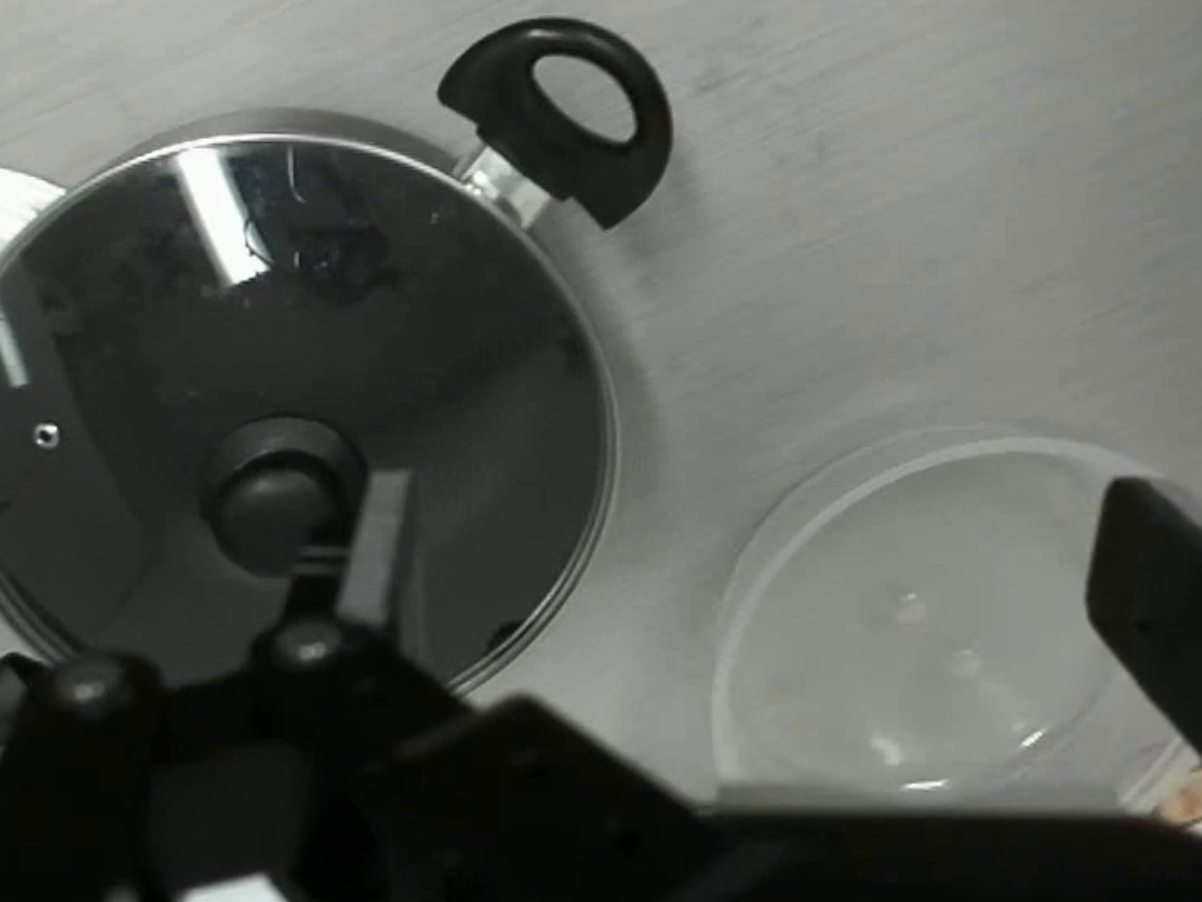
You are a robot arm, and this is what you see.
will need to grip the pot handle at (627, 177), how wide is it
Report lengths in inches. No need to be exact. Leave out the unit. 3
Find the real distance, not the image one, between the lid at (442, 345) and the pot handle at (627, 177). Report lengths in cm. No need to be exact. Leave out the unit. 9
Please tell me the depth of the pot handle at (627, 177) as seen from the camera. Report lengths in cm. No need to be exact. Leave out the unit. 43
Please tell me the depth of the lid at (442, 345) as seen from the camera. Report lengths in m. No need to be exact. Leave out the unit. 0.43
